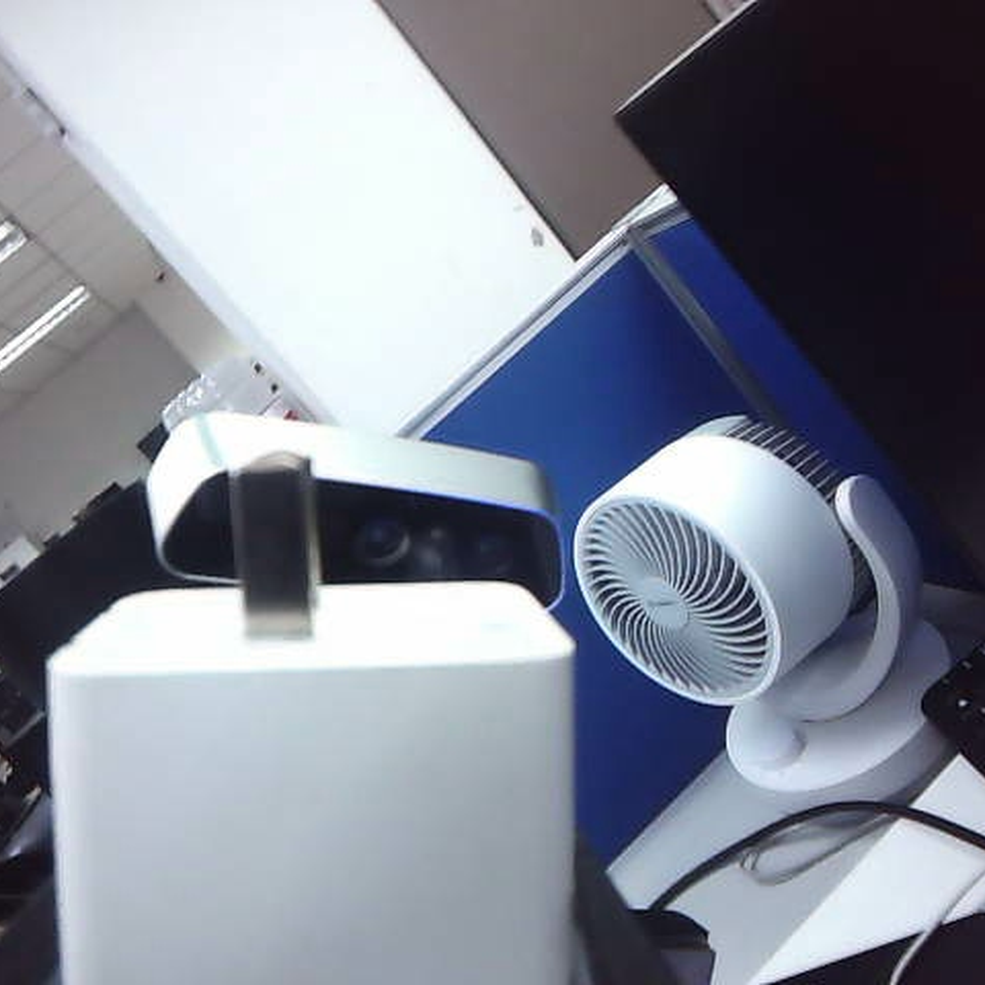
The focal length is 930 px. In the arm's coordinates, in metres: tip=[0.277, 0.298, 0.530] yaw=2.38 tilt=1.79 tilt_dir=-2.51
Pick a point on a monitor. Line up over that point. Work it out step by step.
Monitor: at (862, 152)
Going straight down, the gripper lands at: (338, 852)
Offset right in the picture ≈ 0.193 m
Offset up in the picture ≈ 0.306 m
Picture right, in the arm's axes = (cos(yaw), sin(yaw)) = (cos(2.38), sin(2.38)) = (-0.724, 0.690)
Picture up, in the arm's axes = (-sin(yaw), cos(yaw)) = (-0.690, -0.724)
Move = offset right × picture right + offset up × picture up = 0.193 × (-0.724, 0.690) + 0.306 × (-0.690, -0.724) = (-0.351, -0.088) m
Goal = tip + move = (0.277, 0.298) + (-0.351, -0.088) = (-0.074, 0.210) m
Length of the move = √((-0.351)² + (-0.088)²) = 0.362 m
Already lined up (within 0.02 m)? 0.362 ≥ 0.02, so no
